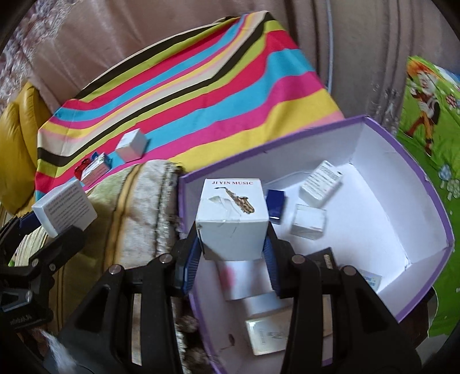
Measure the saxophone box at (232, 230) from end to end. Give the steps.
True size ≈ 5.5 cm
Endpoints: (232, 178), (232, 260)
Size in the image = 260 − 178 = 82 px
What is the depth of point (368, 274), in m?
0.164
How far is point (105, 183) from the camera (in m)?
0.165
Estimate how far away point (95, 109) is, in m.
0.526
